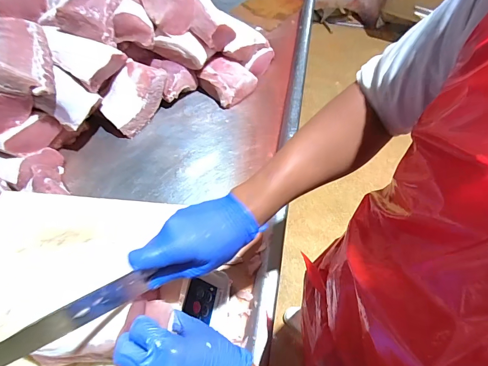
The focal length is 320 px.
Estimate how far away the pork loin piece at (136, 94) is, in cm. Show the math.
Edge pixels: (161, 70), (124, 137)
Physical size ≈ 18.5 cm
Size in pixels = sqrt((161 - 124)^2 + (137 - 70)^2) = 77 px
Distance from the camera = focal length * physical size / size in pixels = 320 * 18.5 / 77 = 76.9 cm
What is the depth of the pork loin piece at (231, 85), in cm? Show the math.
Edge pixels: (208, 62), (246, 97)
Physical size ≈ 13.7 cm
Size in pixels = sqrt((246 - 208)^2 + (97 - 62)^2) = 52 px
Distance from the camera = focal length * physical size / size in pixels = 320 * 13.7 / 52 = 84.3 cm
